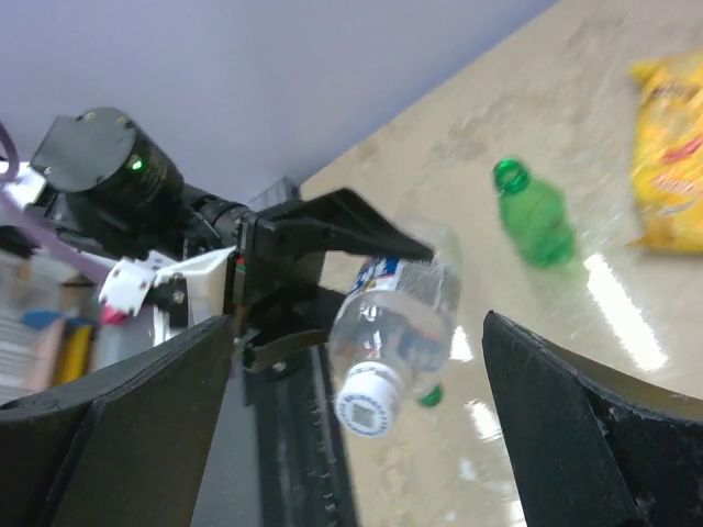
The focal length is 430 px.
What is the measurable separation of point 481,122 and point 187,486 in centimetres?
61.5

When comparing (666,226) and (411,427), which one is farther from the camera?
(411,427)

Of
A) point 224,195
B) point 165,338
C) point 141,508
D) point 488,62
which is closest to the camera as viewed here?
point 141,508

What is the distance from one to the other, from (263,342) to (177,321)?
2.99 inches

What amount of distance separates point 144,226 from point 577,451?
26.8cm

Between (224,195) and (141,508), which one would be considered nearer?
(141,508)

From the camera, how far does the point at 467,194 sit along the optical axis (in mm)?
580

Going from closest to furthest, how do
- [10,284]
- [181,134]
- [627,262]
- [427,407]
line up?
1. [627,262]
2. [427,407]
3. [181,134]
4. [10,284]

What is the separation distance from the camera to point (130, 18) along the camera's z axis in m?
0.57

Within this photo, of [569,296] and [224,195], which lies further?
[224,195]

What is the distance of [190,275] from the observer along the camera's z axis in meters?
0.22

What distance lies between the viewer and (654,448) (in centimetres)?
6.3

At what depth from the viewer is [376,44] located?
659 mm

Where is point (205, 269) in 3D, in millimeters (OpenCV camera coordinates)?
(-82, 0, 229)

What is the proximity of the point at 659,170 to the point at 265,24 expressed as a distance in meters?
0.53

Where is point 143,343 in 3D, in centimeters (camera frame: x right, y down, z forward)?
(-38.0, 12.8, 75.2)

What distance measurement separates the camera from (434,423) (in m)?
0.48

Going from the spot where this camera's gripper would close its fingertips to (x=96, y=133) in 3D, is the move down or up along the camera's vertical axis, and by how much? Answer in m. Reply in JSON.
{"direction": "up", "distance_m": 0.096}

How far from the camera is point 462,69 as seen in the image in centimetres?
69.0

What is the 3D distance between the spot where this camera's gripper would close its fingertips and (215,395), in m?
0.05

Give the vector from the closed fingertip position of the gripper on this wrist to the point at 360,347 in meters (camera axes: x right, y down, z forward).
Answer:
(0.002, 0.023, 0.080)

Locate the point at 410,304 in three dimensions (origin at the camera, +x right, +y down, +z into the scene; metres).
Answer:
(0.027, 0.019, 0.237)

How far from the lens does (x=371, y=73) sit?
69.3 cm

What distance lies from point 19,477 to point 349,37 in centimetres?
69.9

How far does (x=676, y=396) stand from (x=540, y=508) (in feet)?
0.14

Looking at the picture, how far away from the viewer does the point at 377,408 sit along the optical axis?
19.8 cm

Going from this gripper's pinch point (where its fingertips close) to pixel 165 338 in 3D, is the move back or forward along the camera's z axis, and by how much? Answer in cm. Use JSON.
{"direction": "forward", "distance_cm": 5.6}
